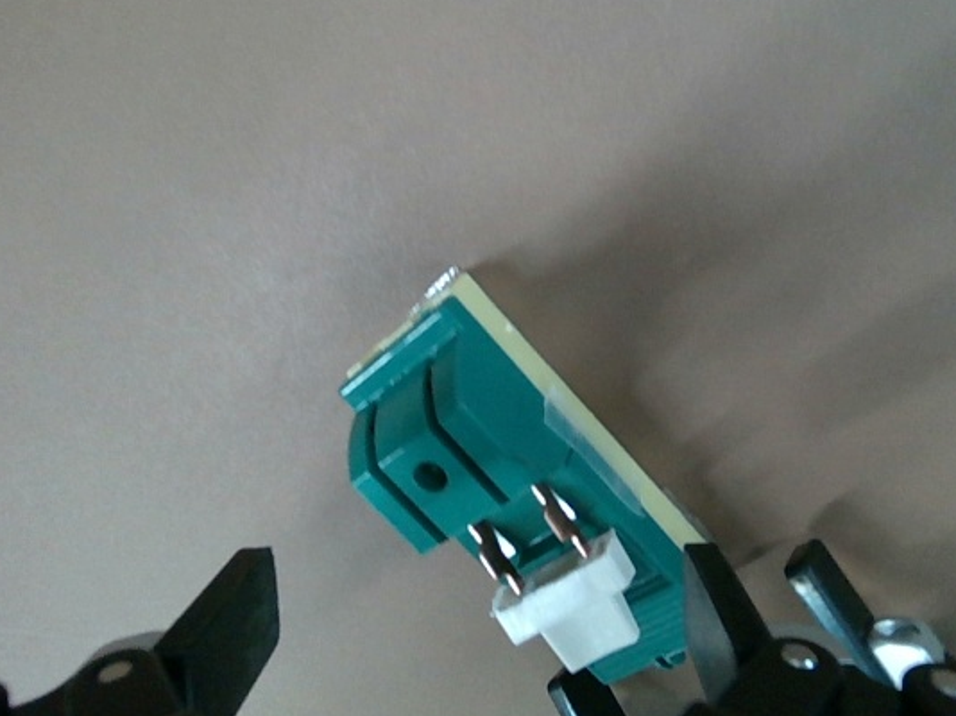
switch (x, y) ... (487,444)
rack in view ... no
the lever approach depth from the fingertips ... 0.8 cm
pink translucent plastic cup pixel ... not visible
